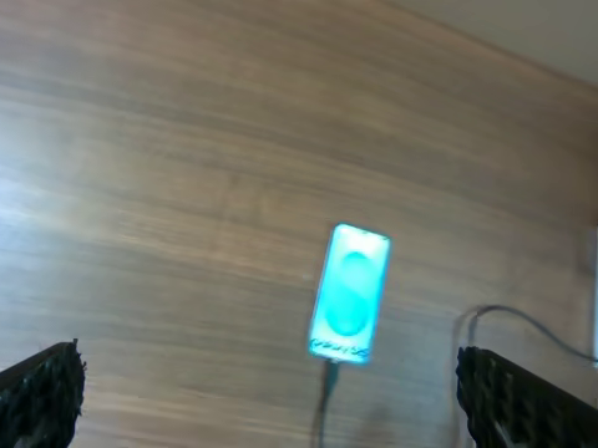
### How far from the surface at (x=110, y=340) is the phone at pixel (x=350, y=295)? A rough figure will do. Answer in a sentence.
The surface at (x=110, y=340) lies at a distance from the phone at pixel (x=350, y=295) of about 250 mm.

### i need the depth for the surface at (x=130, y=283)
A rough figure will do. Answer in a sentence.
In camera coordinates, the surface at (x=130, y=283) has a depth of 386 mm.

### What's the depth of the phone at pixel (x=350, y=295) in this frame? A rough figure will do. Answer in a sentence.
The distance between the lens and the phone at pixel (x=350, y=295) is 449 mm.

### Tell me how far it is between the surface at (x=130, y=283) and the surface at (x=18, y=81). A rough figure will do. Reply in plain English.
Straight-line distance, the surface at (x=130, y=283) to the surface at (x=18, y=81): 228 mm.

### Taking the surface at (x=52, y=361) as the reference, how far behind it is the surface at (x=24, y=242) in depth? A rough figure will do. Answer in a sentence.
From the viewpoint, the surface at (x=24, y=242) is farther than the surface at (x=52, y=361) by approximately 280 mm.

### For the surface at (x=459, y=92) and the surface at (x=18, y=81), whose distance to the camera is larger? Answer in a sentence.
Of the surface at (x=459, y=92) and the surface at (x=18, y=81), the one sitting further away is the surface at (x=459, y=92).

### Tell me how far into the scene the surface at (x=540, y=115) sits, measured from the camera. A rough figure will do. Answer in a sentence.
As far as I can tell, the surface at (x=540, y=115) is 593 mm from the camera.

